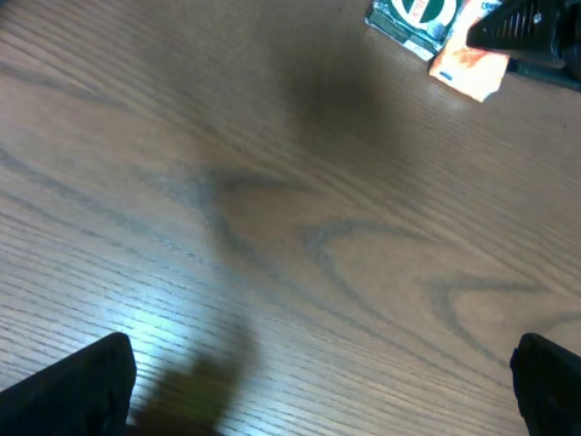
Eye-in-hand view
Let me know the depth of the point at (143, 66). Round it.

0.27 meters

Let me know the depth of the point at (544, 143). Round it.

0.33 meters

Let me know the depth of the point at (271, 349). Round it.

0.28 meters

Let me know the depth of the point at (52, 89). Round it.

0.26 meters

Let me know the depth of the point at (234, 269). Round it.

0.27 meters

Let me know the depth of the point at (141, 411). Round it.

0.26 meters

